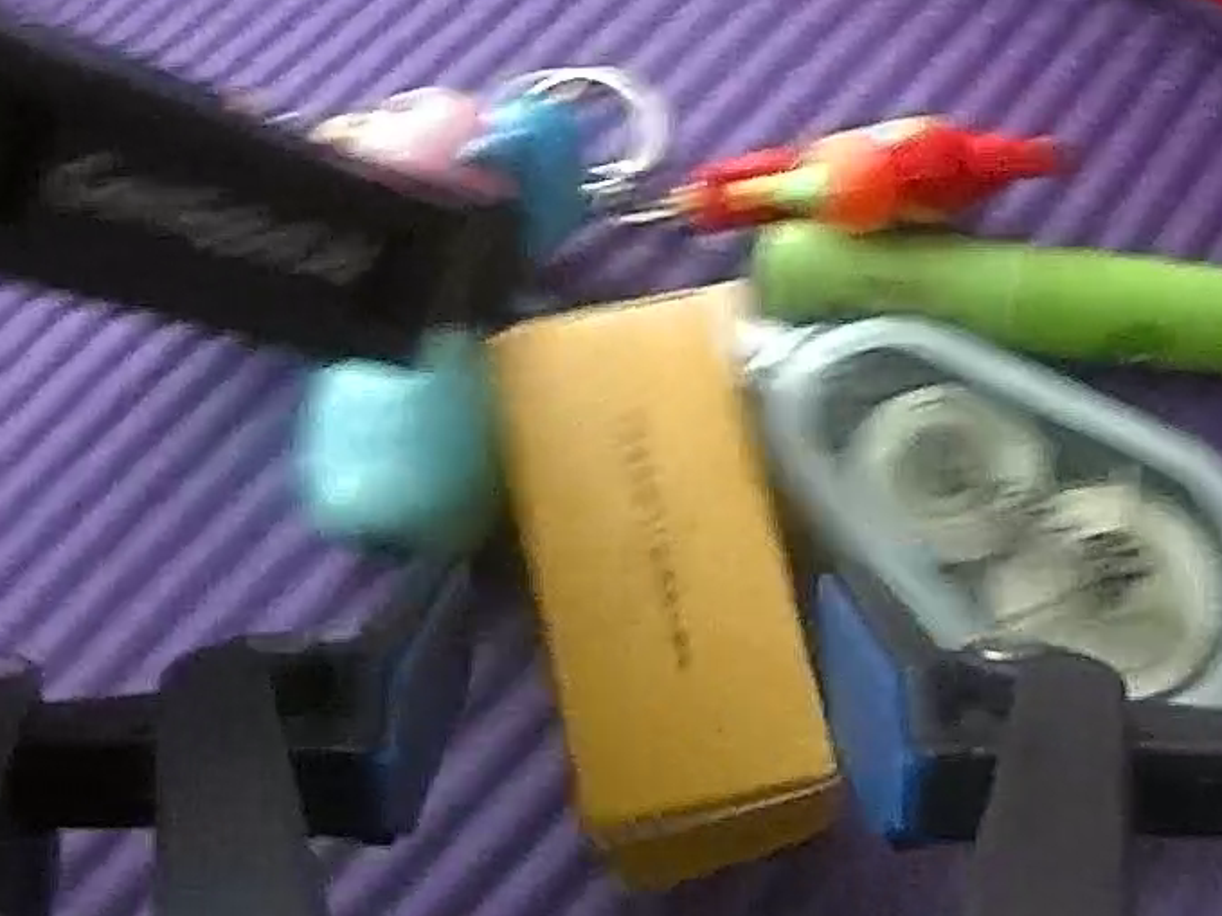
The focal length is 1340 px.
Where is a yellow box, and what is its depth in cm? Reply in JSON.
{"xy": [668, 580], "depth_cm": 13.6}
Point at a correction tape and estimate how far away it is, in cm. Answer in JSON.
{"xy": [1039, 488], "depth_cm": 18.2}
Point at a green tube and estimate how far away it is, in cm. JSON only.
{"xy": [1019, 288], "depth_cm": 19.4}
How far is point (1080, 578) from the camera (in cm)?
17.1
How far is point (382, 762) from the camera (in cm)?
9.5
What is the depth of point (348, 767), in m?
0.093
